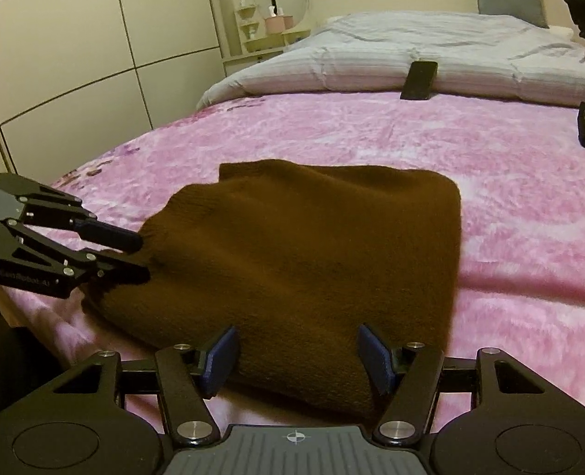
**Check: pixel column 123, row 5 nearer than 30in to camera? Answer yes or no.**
no

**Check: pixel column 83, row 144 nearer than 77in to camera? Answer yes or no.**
yes

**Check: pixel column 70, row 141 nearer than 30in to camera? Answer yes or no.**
no

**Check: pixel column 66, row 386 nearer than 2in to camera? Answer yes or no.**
no

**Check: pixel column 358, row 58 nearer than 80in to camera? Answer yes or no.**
yes

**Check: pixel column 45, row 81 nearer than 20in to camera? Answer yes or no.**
no

